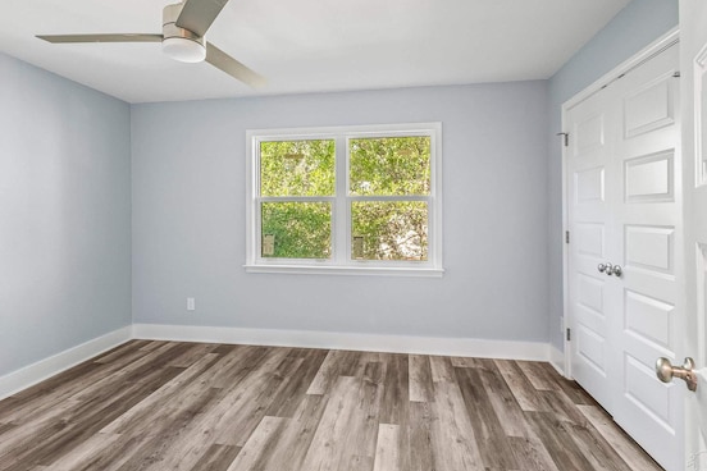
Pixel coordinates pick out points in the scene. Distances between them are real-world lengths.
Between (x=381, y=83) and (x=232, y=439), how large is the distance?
2970 millimetres

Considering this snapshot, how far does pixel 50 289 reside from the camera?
313cm

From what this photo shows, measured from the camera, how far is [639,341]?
7.13ft

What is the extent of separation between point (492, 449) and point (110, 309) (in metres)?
3.55

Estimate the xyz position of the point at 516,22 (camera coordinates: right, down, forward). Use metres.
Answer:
(1.01, -1.33, 2.36)

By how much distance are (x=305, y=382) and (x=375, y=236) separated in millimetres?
1474

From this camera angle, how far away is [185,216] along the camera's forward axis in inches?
155

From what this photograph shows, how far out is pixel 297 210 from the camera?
3.88 m

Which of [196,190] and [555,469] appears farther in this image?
[196,190]

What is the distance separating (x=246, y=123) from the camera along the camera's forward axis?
3.82 m

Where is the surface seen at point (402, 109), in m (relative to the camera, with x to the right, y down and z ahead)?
(0.46, -1.19, 3.58)

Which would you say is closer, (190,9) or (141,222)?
(190,9)

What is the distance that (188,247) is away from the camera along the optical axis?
3.95 meters

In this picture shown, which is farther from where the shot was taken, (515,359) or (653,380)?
(515,359)

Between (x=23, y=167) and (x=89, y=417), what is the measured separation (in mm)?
1912

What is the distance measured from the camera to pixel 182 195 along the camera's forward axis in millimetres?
3929

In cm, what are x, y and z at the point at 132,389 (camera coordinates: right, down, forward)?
(-165, 114, 289)

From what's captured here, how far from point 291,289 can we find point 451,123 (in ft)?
7.25

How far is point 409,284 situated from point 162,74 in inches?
112

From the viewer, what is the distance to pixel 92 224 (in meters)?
3.53

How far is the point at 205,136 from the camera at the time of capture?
3.88 meters

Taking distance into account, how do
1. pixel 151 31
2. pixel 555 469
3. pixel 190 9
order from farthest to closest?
pixel 151 31
pixel 555 469
pixel 190 9

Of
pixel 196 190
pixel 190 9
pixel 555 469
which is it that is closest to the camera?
pixel 190 9
